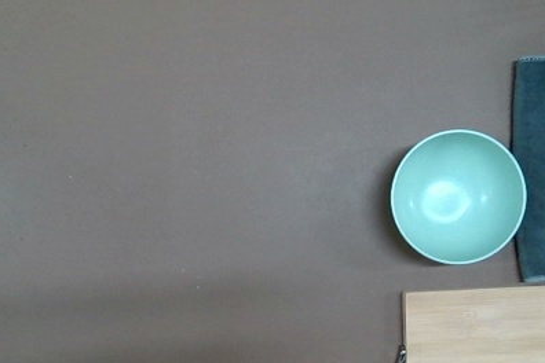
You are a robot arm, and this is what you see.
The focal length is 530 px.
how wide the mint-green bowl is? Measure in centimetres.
It measures about 13.1cm.
